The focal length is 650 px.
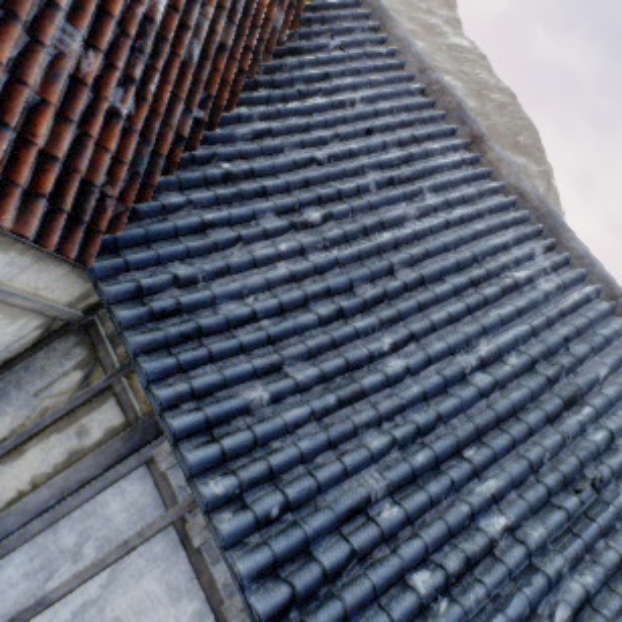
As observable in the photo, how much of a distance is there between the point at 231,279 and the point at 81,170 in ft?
3.79

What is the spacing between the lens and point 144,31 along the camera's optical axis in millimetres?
3893

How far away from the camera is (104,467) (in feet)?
15.3

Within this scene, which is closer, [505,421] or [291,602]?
[291,602]

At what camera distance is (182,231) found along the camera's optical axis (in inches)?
171

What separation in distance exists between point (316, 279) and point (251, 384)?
3.12 feet

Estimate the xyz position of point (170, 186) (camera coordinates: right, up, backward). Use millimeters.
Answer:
(-951, 882, -4484)

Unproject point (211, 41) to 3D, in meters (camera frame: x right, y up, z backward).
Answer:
(-0.74, 2.02, -4.66)

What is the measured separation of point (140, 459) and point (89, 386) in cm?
64

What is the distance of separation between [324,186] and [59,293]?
2041 millimetres

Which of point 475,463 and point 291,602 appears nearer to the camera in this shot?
point 291,602

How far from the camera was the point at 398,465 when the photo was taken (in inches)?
159

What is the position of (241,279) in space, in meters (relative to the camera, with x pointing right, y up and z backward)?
(-0.44, 0.24, -4.34)

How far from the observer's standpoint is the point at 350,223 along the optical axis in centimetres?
498

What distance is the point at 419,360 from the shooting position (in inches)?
176

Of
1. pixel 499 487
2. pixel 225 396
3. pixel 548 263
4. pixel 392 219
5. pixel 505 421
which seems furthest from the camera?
pixel 548 263

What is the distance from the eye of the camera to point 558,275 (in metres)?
5.47

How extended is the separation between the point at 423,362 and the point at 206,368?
4.84ft

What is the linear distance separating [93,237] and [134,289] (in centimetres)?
39

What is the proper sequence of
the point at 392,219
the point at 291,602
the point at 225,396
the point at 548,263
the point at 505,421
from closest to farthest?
the point at 291,602 → the point at 225,396 → the point at 505,421 → the point at 392,219 → the point at 548,263

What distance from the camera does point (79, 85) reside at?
11.4ft

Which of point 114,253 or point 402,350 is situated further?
point 402,350

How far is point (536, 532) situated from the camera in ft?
13.6
